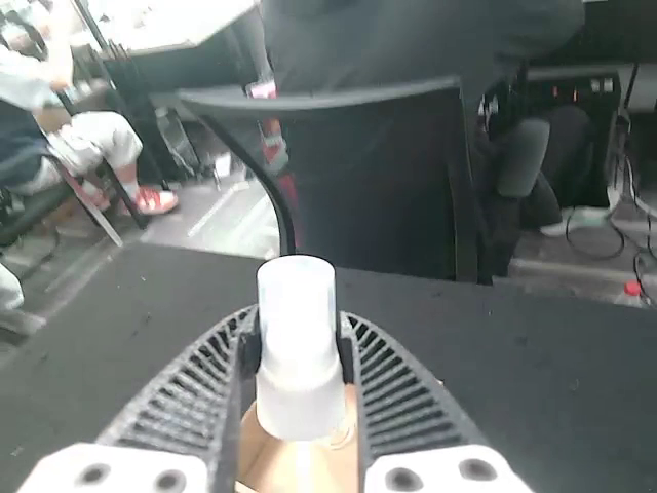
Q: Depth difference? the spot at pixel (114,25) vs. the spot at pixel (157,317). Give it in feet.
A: roughly 5.1 ft
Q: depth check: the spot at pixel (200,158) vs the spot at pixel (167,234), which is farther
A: the spot at pixel (200,158)
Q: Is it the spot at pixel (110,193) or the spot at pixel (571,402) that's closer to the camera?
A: the spot at pixel (571,402)
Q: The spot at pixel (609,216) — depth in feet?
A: roughly 4.6 ft
